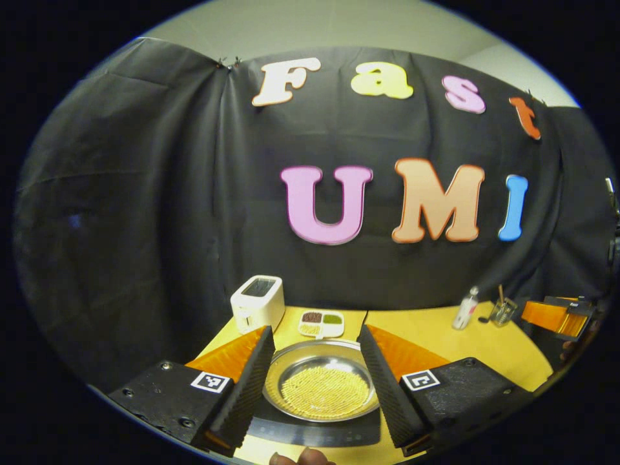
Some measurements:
<question>Estimate, in the real 3D scene, the distance from the steel pot at (321, 387) to point (396, 228).</question>
<answer>22.0 inches</answer>
<question>From this vantage point, how far off is point (203, 165)?</question>
<answer>26.6 inches</answer>
<question>Is the camera closer to point (214, 264) than to point (454, 114)? Reply YES or NO.</question>
<answer>NO</answer>
<question>What margin of depth does point (433, 283) have over point (318, 82)?</question>
<answer>3.7 inches</answer>
